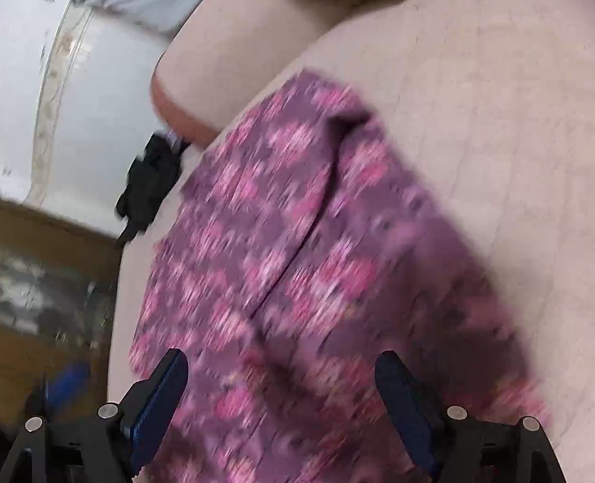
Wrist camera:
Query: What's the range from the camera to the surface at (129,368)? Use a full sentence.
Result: Looking through the camera, the surface at (129,368) is about 45.6 centimeters away.
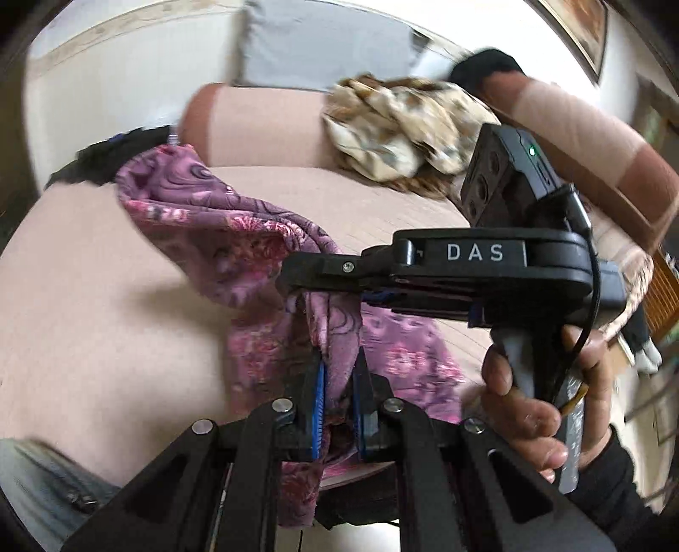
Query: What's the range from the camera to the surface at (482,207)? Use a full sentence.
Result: Looking through the camera, the surface at (482,207) is about 12.5 centimeters away.
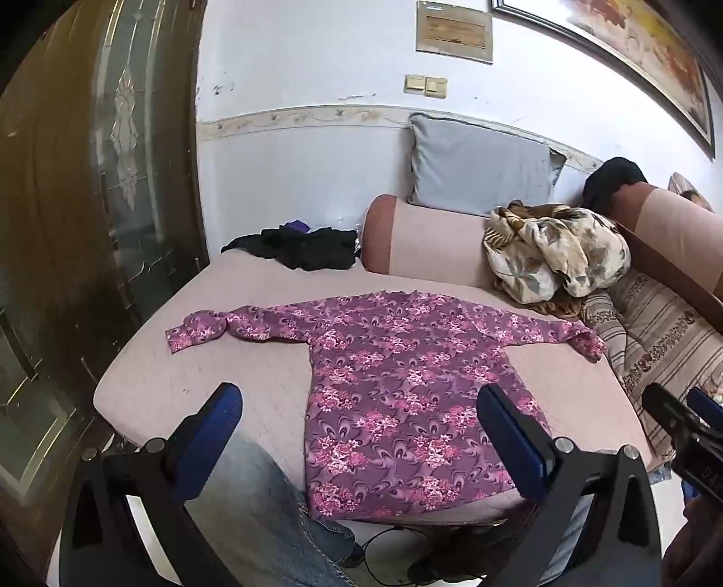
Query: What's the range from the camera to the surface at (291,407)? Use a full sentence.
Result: Looking through the camera, the surface at (291,407) is about 43.5 centimeters away.
